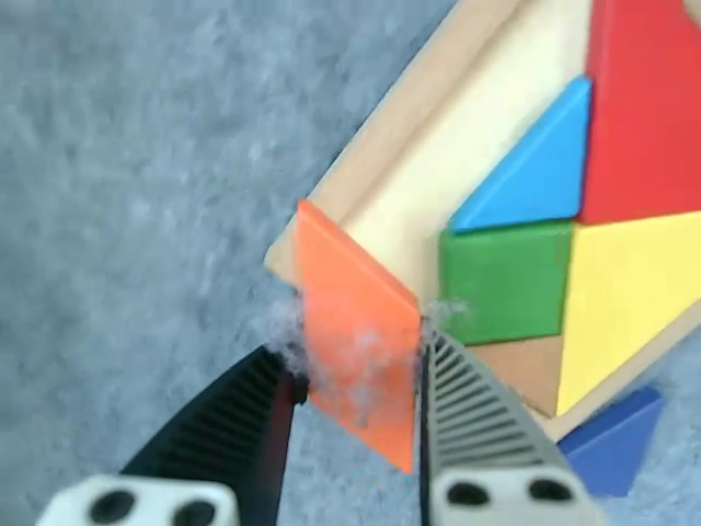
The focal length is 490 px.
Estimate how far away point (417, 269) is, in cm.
14.6
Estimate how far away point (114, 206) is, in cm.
13.4
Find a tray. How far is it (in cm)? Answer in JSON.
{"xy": [383, 136], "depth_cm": 12.2}
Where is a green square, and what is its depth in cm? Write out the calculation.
Pixel: (504, 279)
Edge pixels: (440, 289), (567, 277)
Size in pixels = sqrt((567 - 440)^2 + (289 - 277)^2) = 128 px
Physical size ≈ 3.5 cm
Distance from the camera = focal length * physical size / size in pixels = 490 * 3.5 / 128 = 13.4 cm
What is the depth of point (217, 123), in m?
0.13
